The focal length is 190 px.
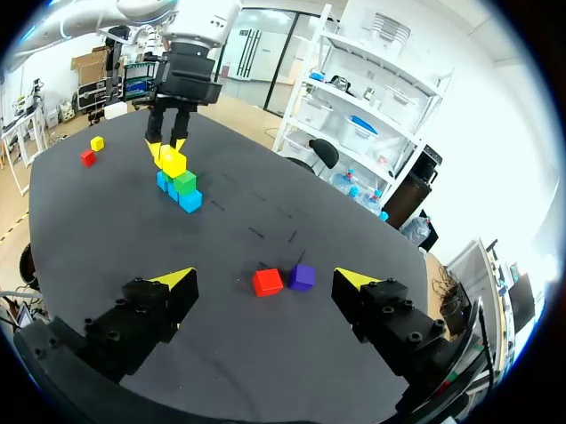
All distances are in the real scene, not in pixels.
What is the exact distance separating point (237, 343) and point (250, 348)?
18 millimetres

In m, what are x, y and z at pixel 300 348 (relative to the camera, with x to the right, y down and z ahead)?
(0.027, 0.190, 0.211)

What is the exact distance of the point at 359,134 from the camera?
129.5 centimetres

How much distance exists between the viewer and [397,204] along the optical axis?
5.139 feet

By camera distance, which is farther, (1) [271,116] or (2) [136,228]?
(1) [271,116]

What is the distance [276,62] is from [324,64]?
5.995 ft

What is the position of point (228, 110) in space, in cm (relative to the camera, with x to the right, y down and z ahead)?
(-90.8, -171.8, 275.5)

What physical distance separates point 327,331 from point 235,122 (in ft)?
9.226

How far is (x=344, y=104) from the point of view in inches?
60.94

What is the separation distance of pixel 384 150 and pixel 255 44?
313.0 cm

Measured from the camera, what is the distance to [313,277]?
26.8cm

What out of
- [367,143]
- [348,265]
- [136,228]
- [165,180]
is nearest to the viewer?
[136,228]

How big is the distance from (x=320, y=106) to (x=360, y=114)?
1.608 ft

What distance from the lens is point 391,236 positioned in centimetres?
47.1

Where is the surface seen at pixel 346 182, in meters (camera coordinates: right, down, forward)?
(0.493, -0.223, 1.386)

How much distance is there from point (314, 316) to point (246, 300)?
10.6cm

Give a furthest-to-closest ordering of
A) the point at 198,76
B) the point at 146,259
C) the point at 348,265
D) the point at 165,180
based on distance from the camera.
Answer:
the point at 348,265 > the point at 165,180 > the point at 146,259 > the point at 198,76

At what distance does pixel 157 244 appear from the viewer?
23.9cm

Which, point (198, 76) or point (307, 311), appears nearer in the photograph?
point (198, 76)

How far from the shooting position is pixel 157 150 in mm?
240

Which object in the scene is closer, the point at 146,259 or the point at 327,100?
the point at 146,259

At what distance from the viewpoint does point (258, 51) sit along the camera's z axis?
2597 mm

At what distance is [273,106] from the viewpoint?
322.1cm
